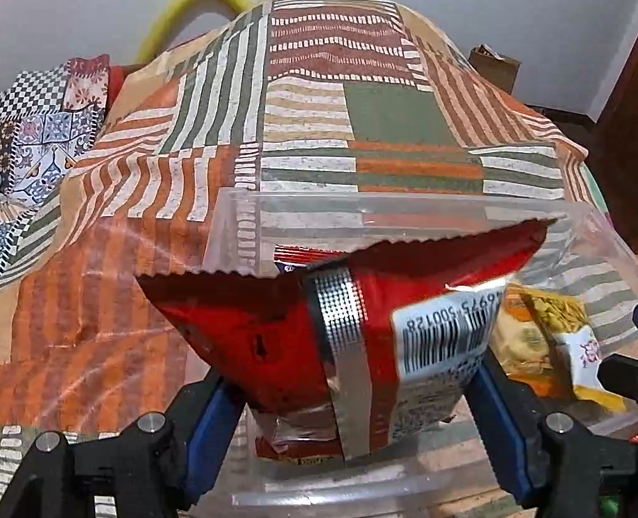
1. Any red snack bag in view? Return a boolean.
true
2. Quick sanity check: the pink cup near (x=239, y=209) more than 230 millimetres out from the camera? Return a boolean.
I don't see any pink cup in this image.
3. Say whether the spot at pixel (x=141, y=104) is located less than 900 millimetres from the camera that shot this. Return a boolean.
true
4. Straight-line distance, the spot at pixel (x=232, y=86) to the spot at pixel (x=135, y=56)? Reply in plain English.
It's about 1149 millimetres.
